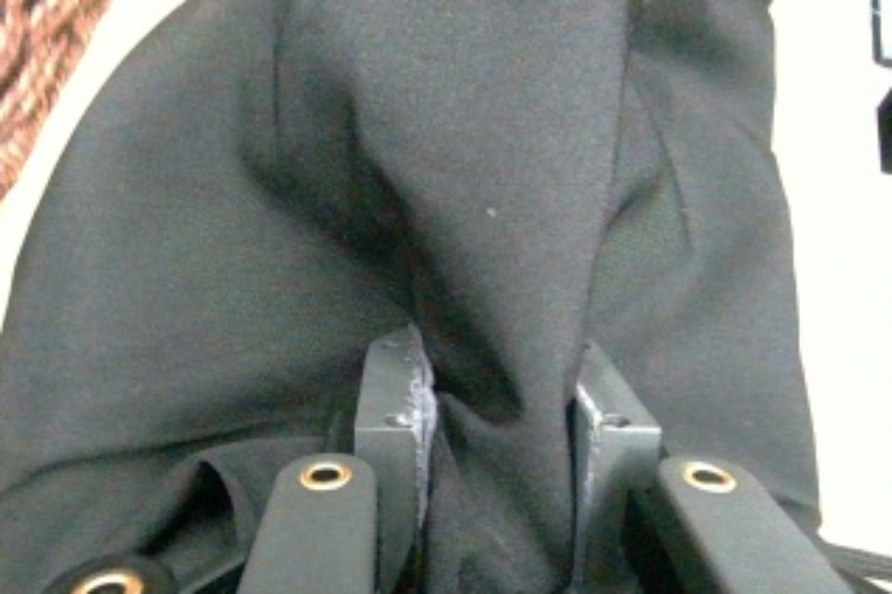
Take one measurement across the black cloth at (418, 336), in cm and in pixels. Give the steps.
Real size ≈ 17.3 cm
Edge pixels: (4, 336), (794, 336)
Apparent size = 794 − 4 = 790 px
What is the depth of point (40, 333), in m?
0.112
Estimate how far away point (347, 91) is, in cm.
8.8
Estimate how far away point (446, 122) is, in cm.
8.4
